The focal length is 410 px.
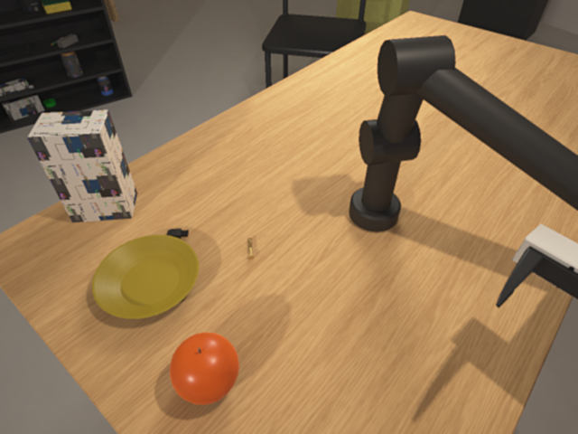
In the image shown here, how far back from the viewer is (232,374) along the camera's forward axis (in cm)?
47.6

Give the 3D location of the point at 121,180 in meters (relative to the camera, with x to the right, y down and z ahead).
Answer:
(-0.279, -0.061, 0.683)

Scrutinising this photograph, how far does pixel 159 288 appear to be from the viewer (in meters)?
0.615

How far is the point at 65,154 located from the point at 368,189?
1.545 ft

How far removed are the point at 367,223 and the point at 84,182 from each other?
46.5 cm

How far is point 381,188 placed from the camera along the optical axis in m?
0.653

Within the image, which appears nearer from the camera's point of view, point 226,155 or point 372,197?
point 372,197

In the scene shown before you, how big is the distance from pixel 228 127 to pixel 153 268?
0.410 m

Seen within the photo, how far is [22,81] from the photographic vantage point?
6.847ft

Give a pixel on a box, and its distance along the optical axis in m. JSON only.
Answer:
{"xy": [85, 165], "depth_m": 0.634}

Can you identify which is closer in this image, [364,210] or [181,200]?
[364,210]

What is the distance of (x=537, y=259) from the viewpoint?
16.13 inches

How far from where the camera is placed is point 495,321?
58.2 cm

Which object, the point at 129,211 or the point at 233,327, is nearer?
the point at 233,327

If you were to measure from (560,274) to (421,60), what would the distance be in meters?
0.274

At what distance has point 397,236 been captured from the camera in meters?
0.696

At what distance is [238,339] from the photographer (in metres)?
0.562

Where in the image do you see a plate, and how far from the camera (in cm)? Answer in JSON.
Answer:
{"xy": [145, 277], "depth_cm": 63.0}

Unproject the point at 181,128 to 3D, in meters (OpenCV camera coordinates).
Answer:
(-0.566, -0.465, 2.167)
